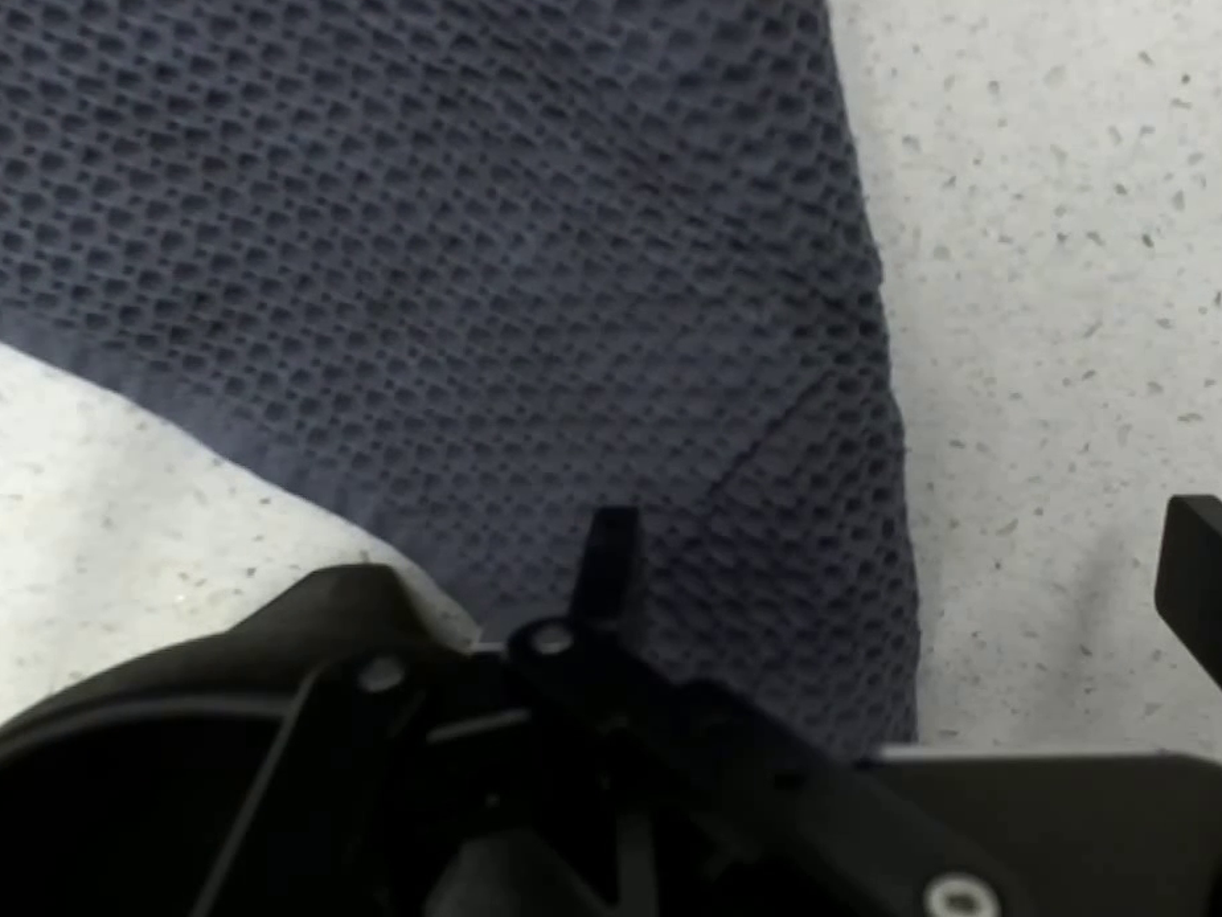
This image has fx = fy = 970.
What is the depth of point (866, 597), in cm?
16.6
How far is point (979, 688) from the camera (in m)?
0.206
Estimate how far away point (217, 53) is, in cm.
15.0
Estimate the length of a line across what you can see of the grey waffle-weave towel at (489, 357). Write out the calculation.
True size ≈ 14.9 cm
Edge pixels: (41, 357), (886, 357)
Size in the image = 886 − 41 = 845 px
